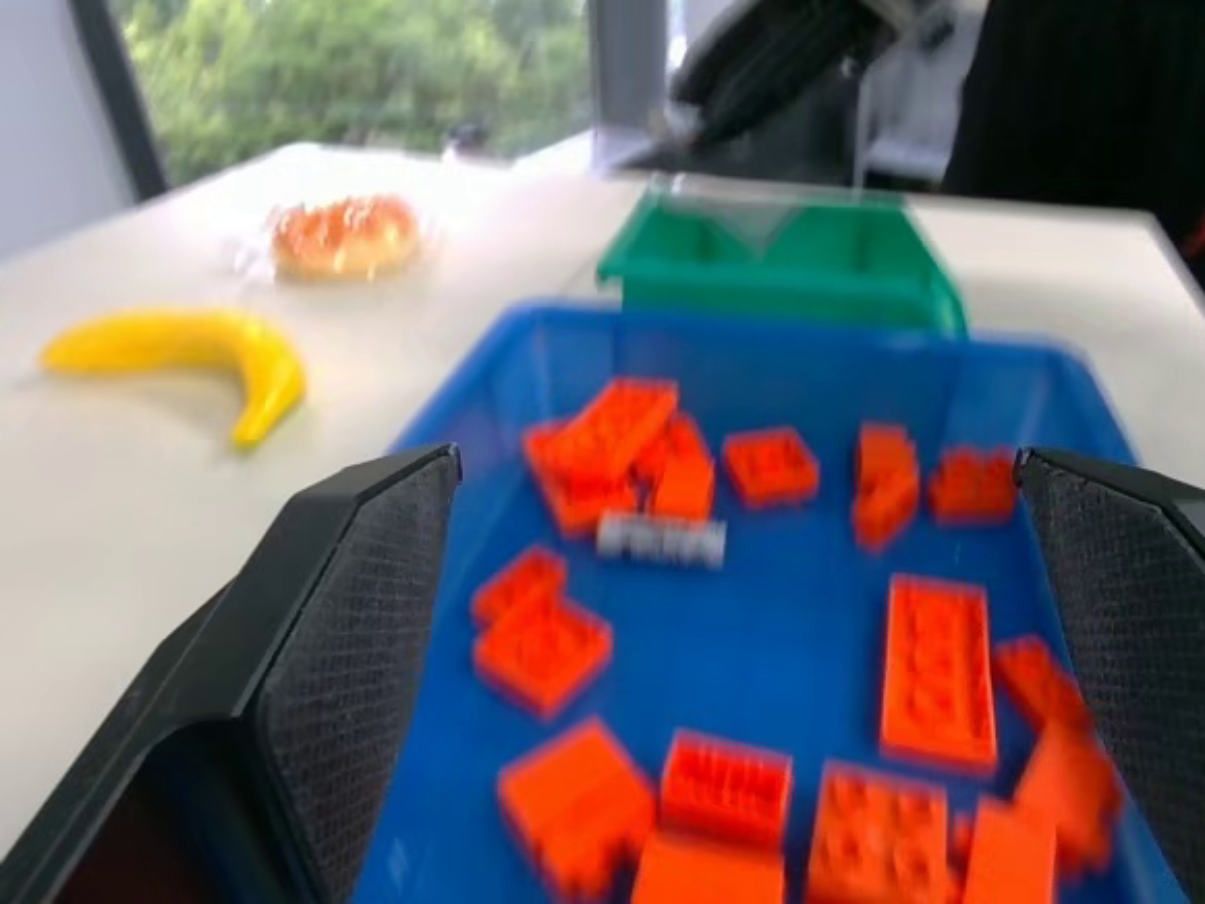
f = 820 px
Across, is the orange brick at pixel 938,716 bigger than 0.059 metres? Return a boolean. false
